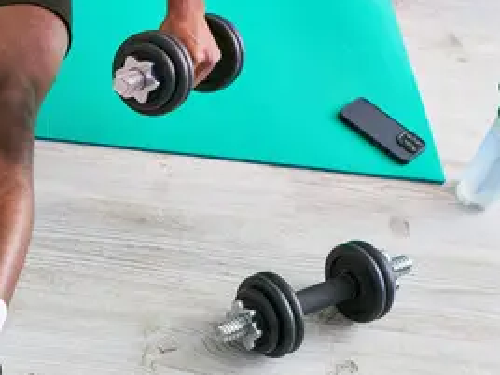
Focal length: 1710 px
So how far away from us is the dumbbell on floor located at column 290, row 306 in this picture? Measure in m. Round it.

2.8

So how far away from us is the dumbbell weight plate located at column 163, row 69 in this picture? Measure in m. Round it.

2.7

